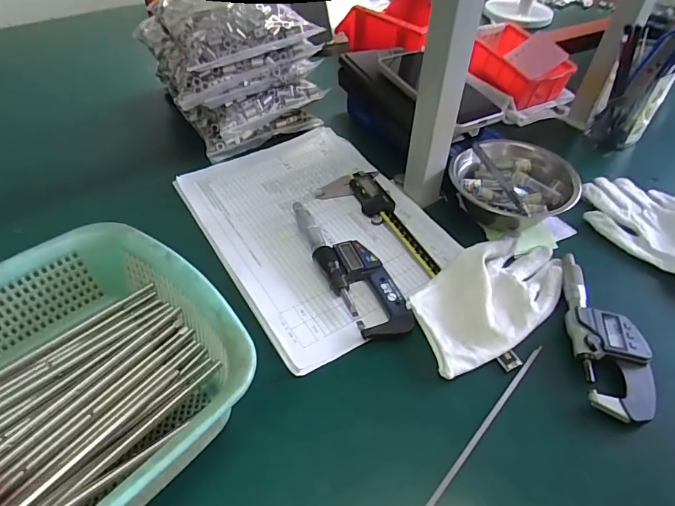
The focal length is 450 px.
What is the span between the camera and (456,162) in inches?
18.85

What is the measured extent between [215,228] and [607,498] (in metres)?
0.408

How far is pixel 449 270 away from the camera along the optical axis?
0.415m

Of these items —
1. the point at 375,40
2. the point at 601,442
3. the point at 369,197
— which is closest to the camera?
the point at 601,442

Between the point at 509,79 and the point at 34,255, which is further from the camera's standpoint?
the point at 509,79

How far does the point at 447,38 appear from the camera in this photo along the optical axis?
0.370 meters

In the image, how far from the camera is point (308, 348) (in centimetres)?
37.8

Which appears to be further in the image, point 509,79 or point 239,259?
point 509,79

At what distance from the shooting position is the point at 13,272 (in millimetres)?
349

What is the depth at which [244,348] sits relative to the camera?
0.296m

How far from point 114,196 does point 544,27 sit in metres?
0.773

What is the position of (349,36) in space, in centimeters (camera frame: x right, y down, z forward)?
(1.9, -34.2, 72.1)

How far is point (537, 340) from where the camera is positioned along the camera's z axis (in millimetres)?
381

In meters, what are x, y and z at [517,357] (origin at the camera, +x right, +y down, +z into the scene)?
(0.149, 0.087, 0.369)

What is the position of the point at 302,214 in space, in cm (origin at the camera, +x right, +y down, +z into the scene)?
(-3.7, -3.9, 46.8)

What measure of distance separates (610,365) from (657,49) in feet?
1.207

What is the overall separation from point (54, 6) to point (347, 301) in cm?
98.5

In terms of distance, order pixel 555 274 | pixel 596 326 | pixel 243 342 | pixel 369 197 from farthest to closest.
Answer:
pixel 369 197 → pixel 555 274 → pixel 596 326 → pixel 243 342

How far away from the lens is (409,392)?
348 mm

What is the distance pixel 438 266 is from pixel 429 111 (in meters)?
0.145

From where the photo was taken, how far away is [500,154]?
0.477m

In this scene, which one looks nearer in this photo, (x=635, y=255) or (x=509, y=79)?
(x=635, y=255)

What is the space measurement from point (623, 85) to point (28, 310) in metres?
0.658
